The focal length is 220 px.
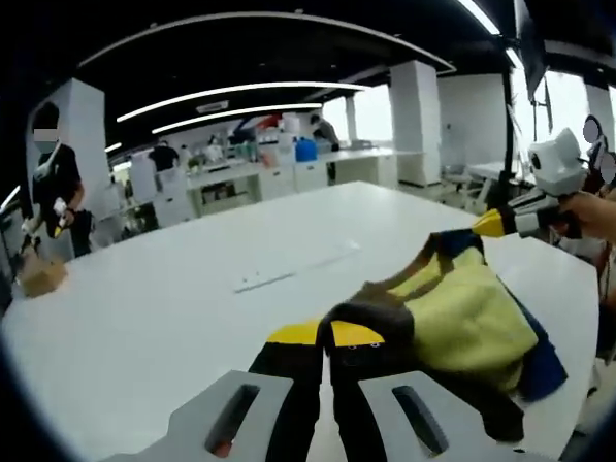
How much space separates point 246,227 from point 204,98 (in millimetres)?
5746

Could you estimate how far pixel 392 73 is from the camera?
349.0cm

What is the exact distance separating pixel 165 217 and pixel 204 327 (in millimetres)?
2026

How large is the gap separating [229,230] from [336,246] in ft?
1.26

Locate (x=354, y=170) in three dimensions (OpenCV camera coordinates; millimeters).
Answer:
(727, -957, 3324)

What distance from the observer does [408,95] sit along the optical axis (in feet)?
11.05

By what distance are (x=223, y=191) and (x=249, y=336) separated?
15.491 ft

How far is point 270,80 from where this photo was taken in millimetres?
4376

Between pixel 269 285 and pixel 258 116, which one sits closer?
pixel 269 285

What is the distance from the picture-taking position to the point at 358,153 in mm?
3236

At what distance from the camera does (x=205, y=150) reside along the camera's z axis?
5.08m

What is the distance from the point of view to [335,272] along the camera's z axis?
428mm

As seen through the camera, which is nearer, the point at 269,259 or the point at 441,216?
the point at 269,259

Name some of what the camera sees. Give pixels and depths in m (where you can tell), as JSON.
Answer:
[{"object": "white worktop", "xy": [170, 316], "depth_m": 0.338}, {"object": "yellow garment", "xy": [464, 314]}]

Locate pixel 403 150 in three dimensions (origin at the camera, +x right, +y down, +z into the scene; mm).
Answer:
(1911, -1637, 3895)

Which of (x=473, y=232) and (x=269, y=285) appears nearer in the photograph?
(x=473, y=232)

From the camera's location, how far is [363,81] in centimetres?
465.6

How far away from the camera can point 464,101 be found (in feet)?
10.08
